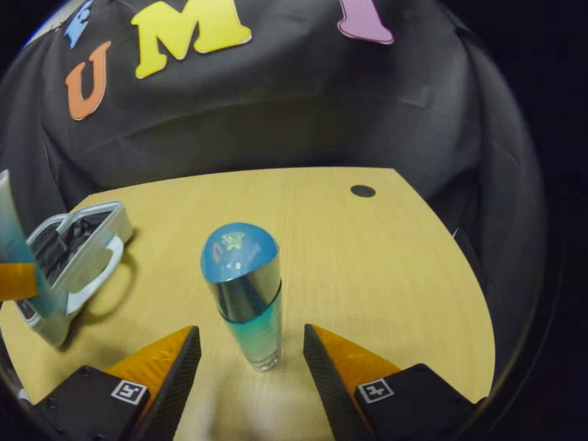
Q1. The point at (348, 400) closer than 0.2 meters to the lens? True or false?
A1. true

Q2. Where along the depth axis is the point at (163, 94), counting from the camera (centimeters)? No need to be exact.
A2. About 53 centimeters from the camera.

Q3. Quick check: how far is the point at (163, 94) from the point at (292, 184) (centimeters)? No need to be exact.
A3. I get 45 centimeters.

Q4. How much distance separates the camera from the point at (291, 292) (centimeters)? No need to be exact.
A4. Depth: 28 centimeters.

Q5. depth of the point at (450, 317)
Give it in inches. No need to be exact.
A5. The depth is 9 inches.

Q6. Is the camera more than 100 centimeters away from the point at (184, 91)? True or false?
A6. false

